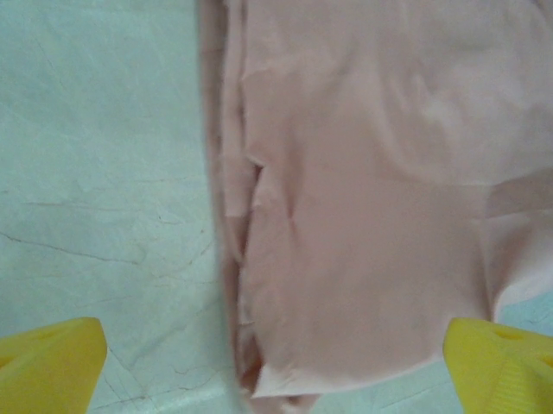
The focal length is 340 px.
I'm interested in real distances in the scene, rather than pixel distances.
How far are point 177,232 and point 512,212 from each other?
322 mm

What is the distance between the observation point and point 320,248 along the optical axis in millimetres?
231

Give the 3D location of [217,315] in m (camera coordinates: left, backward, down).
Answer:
(0.031, -0.192, 0.061)

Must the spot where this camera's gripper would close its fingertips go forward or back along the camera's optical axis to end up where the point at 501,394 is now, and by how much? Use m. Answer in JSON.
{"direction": "back", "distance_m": 0.020}

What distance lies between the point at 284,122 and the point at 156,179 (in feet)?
0.306

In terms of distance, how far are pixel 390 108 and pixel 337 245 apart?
12.8 cm

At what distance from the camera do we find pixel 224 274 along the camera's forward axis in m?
0.195

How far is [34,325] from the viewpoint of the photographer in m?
0.146

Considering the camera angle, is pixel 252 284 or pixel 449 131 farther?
pixel 449 131

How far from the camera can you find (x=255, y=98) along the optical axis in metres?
0.214

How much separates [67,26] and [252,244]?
14.6 centimetres

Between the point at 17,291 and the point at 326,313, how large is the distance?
0.553 feet

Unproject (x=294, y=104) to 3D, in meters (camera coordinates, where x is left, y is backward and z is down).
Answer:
(-0.015, -0.230, -0.070)

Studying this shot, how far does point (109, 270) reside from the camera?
0.164 m

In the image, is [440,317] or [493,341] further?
[440,317]

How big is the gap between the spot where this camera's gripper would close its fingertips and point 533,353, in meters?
0.058

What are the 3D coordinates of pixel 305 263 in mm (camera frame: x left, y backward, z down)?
(-22, -223, 36)

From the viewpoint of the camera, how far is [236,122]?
206 millimetres

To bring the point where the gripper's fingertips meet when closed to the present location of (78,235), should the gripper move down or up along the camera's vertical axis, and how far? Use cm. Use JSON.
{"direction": "up", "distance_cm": 2.3}

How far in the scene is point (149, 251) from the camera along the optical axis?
17.4 cm

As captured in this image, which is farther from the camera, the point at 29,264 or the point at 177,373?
the point at 177,373

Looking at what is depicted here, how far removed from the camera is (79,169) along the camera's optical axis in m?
0.159

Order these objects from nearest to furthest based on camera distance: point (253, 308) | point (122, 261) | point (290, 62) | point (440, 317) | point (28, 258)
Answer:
1. point (28, 258)
2. point (122, 261)
3. point (253, 308)
4. point (290, 62)
5. point (440, 317)

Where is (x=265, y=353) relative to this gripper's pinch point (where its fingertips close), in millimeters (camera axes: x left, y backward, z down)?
(4, -92, 44)

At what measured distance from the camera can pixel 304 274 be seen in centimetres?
22.1

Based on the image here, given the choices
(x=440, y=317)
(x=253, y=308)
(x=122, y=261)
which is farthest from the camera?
(x=440, y=317)

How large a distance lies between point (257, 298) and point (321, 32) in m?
0.195
